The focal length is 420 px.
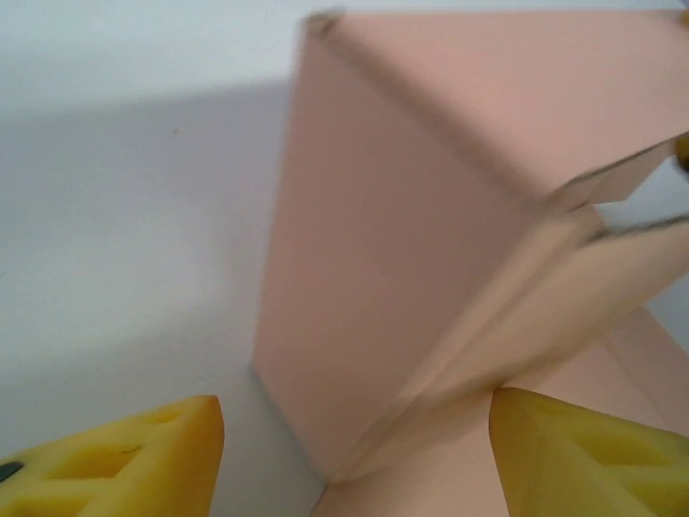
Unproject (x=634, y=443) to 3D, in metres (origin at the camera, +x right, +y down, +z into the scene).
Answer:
(0.048, 0.030, 0.068)

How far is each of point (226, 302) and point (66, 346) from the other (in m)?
0.045

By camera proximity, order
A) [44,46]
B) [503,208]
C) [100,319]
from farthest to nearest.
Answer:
1. [44,46]
2. [100,319]
3. [503,208]

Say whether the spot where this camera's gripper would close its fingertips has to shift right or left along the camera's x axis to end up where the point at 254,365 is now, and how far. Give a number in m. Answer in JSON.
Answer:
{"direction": "left", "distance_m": 0.028}

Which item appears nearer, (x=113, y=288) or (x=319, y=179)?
(x=319, y=179)

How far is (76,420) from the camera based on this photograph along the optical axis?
0.108 m

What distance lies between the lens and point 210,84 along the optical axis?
173 mm

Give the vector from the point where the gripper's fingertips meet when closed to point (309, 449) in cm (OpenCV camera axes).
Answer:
(-1.1, 1.9, 2.4)

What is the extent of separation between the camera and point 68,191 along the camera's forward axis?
132 millimetres

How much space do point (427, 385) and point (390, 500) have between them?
0.266 ft

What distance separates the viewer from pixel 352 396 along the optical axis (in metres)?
0.084

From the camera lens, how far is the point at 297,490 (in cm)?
12.2

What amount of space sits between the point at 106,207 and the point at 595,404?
0.662 feet

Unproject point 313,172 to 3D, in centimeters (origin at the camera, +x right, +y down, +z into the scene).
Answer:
(-0.4, -1.3, 6.6)

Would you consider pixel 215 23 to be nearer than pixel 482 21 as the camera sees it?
No

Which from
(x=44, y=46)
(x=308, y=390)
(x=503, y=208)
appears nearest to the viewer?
(x=503, y=208)

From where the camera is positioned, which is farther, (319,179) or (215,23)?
(215,23)

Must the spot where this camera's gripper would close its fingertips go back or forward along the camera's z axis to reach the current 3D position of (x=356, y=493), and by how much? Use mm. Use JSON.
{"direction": "forward", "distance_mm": 34}

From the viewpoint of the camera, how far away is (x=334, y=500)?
0.124 m

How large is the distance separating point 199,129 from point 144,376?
9.3cm

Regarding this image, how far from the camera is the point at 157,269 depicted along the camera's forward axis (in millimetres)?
133

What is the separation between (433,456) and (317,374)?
7.5cm

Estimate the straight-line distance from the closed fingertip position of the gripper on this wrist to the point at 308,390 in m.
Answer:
0.012

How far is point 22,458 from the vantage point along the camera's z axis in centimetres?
6.7

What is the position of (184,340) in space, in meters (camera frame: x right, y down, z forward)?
(-0.047, 0.025, 0.127)

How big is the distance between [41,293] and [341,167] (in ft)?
0.341

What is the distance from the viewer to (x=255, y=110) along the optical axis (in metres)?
0.177
